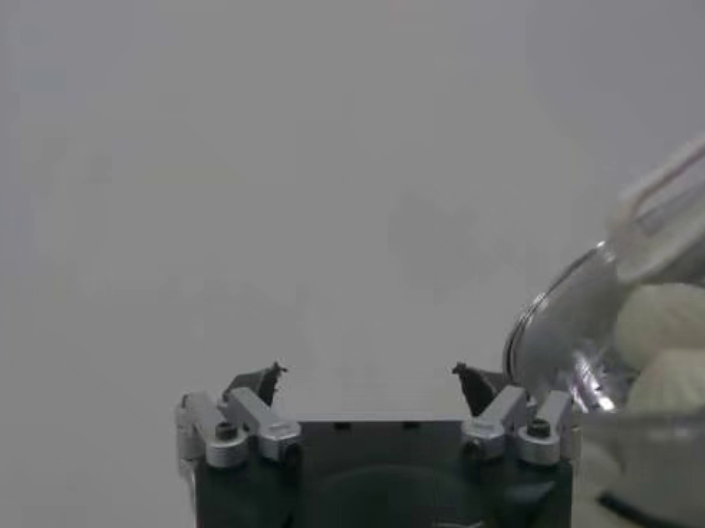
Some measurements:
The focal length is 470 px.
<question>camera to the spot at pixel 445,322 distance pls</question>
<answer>0.546 m.</answer>
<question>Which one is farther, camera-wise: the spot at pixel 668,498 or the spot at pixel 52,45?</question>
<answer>The spot at pixel 52,45.</answer>
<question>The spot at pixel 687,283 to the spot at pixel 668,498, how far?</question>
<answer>0.232 m.</answer>
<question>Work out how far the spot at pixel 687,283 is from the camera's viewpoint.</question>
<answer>0.376 m.</answer>
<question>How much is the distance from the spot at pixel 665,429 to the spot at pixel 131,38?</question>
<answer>0.561 m.</answer>
